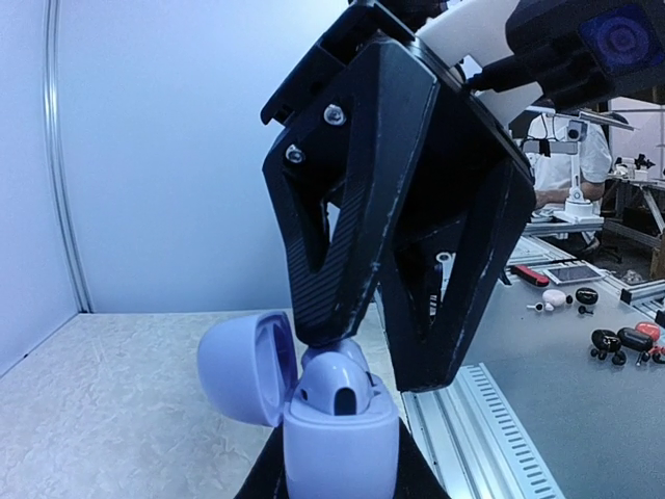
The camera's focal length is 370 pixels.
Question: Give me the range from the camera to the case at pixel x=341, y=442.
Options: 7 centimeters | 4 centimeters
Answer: 7 centimeters

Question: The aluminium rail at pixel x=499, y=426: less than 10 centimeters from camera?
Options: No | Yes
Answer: No

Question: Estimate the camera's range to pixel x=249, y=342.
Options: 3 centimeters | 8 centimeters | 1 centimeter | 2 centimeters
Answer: 8 centimeters

